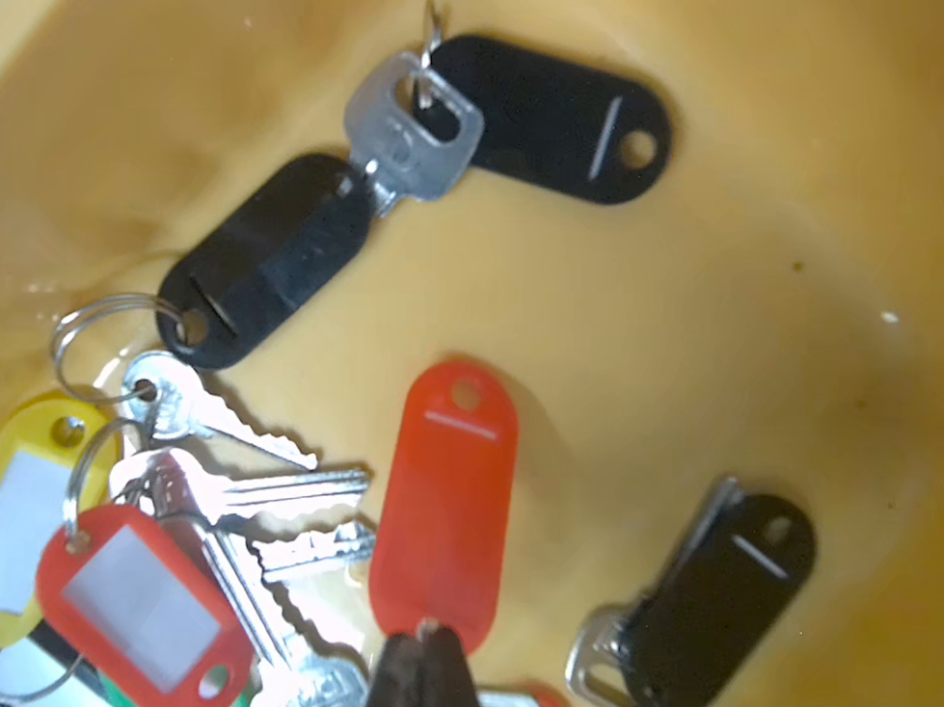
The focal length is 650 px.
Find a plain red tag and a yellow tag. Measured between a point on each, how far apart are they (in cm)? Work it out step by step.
Plain red tag: at (442, 507), depth ≈ 11.5 cm
Yellow tag: at (10, 516), depth ≈ 12.8 cm
Gap across the image ≈ 8.5 cm
Depth gap = 12.8 - 11.5 = 1.3 cm
Distance = √(gap across the image² + depth gap²) = √(8.5² + 1.3²) = 8.6 cm
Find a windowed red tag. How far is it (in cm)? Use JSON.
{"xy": [143, 608], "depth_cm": 12.2}
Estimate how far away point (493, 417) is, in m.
0.12
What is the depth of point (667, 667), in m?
0.13
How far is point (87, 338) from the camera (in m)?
0.13
